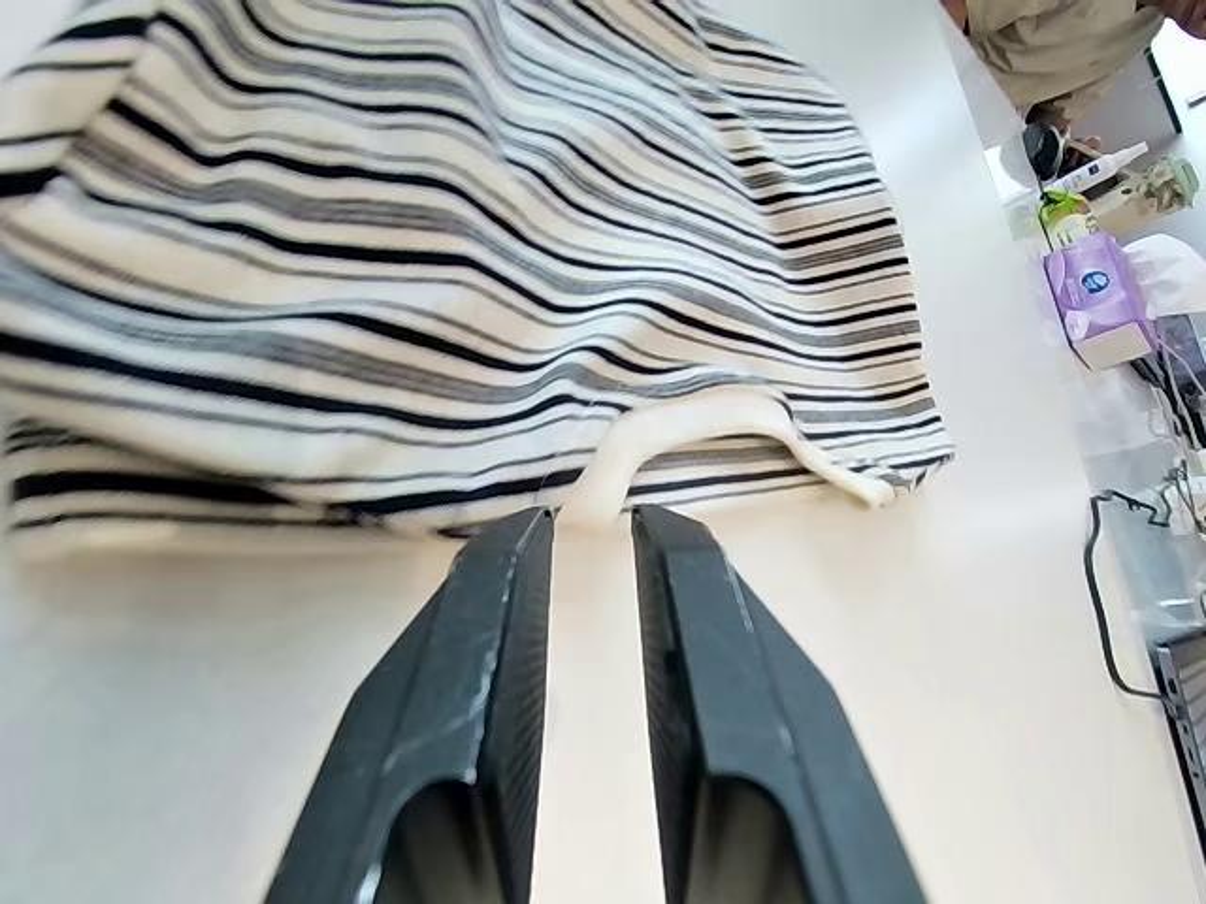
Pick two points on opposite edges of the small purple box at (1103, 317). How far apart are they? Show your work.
True size ≈ 14.9 cm
Endpoints: (1077, 238), (1120, 364)
Size in pixels = √((1120 − 1077)² + (364 − 238)²) = 133 px
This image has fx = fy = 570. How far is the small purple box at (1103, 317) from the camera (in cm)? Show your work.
Distance = focal length × true size / size in pixels = 570 × 14.9 / 133 = 63.9 cm
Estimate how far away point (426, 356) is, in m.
0.13
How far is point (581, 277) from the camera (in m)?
0.18
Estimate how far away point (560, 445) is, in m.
0.15
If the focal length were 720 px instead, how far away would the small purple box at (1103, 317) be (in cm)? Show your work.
Distance = focal length × true size / size in pixels = 720 × 14.9 / 133 = 80.7 cm
